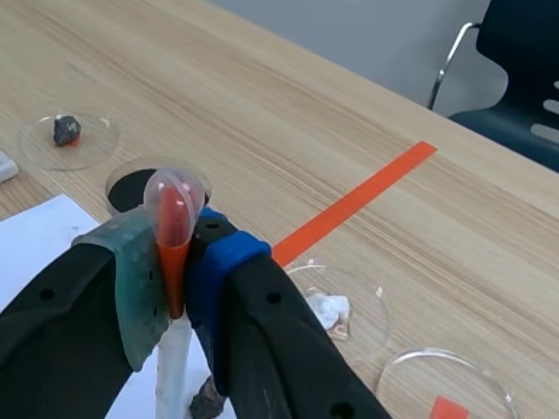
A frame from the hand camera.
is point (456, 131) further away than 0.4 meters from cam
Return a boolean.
True
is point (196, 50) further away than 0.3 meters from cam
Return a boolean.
True
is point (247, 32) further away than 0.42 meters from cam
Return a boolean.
True
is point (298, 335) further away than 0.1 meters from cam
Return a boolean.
False
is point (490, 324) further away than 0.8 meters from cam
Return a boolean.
False
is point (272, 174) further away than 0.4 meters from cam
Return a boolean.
True
